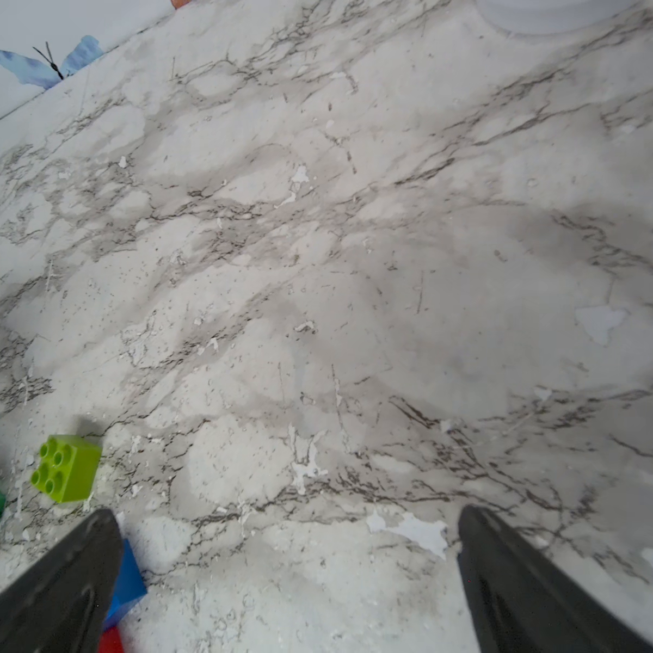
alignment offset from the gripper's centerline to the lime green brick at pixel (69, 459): Left by 0.134m and down by 0.084m
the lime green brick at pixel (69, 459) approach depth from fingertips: 0.106m
